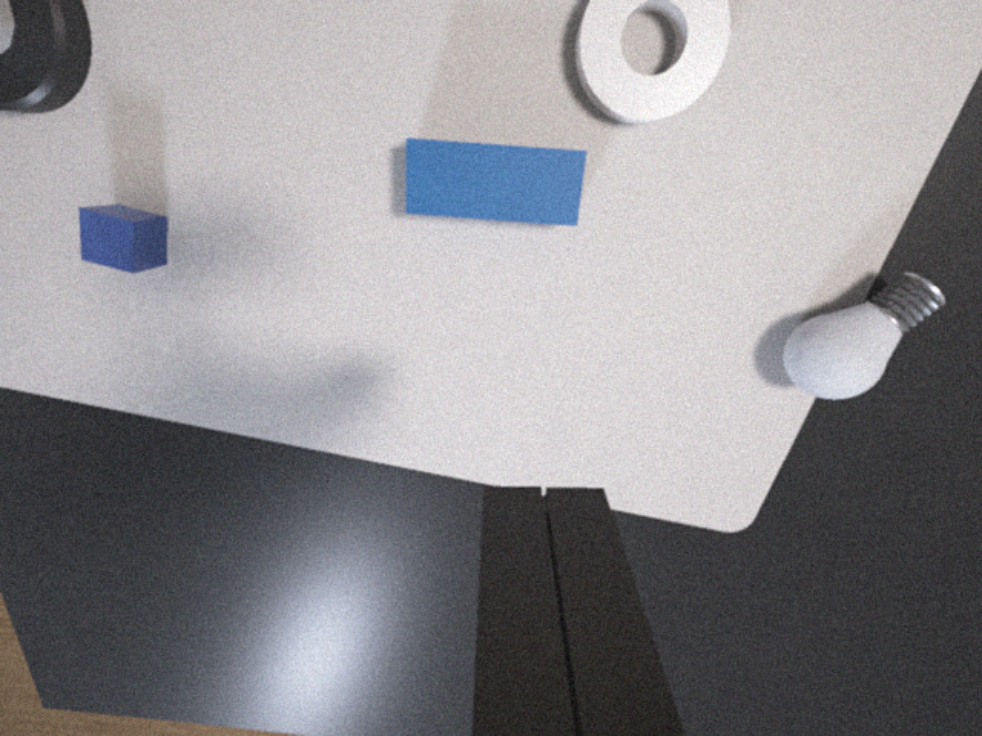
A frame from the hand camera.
### If the end effector travels 9 in straight along where it's pointed, does it stop short of the bulb at (856, 339)?
no

### Looking through the wrist camera, do I go up or down to face the roll of tape at (657, 92) head-on?
up

### How far ahead of the fingertips, in the direction they point, is the roll of tape at (657, 92)? (Unit: inches)
7.2 in

### Using the camera on the wrist, should the hand be nudged up or down to point right at the block at (493, 181)?
up

### Along the hand's own axes, what displacement gets it to the cube at (123, 238)? (Unit: inches)
8.6 in to the left; 1.8 in up; 7.1 in forward

### Could you work out the full three-part move from my fingertips to point (579, 276)? (Unit: inches)
1.5 in to the right; 0.8 in up; 8.0 in forward

### Determine how far the end effector tips are from point (797, 252). (Unit: inches)
10.3 in

### How far left or right of the fingertips is the block at (493, 181)? (Unit: inches)
0.5 in to the left

